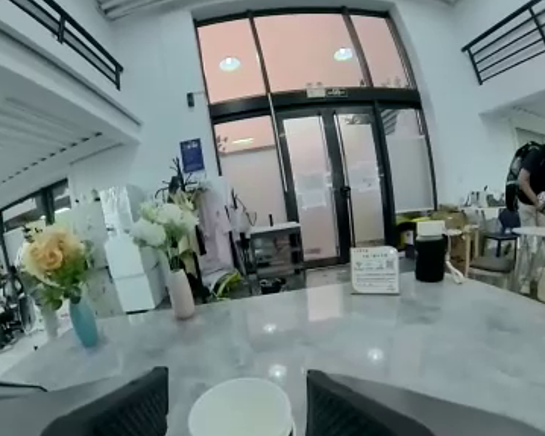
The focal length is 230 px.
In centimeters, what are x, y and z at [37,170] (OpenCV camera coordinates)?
(-394.5, -102.7, 277.2)

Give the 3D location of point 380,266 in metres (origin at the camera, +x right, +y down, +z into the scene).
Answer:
(0.270, 0.113, 0.547)

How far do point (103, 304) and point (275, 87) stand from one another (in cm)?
417.3

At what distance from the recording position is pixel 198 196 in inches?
115.02

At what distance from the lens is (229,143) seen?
345.1cm

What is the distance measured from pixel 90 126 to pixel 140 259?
1.758m

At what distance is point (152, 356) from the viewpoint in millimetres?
347

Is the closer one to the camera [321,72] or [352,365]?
[352,365]

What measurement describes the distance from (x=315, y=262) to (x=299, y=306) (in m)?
3.088

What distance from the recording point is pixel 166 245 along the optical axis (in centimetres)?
45.2

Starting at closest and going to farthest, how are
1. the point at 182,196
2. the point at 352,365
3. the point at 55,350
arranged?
the point at 352,365
the point at 55,350
the point at 182,196

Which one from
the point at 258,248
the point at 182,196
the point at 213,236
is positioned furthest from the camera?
the point at 258,248

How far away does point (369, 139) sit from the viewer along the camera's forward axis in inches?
143.03

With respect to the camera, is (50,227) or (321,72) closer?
(50,227)

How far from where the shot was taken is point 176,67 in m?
3.105

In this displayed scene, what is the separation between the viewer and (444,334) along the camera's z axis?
0.317 meters

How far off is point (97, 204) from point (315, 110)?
3.434m

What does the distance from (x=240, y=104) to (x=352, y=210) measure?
234.4cm

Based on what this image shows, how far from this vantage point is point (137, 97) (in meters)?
3.025

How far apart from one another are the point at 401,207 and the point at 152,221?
4.028 m

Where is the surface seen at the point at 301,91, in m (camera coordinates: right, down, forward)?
(0.476, -1.951, 3.467)

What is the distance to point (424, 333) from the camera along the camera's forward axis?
1.101 feet
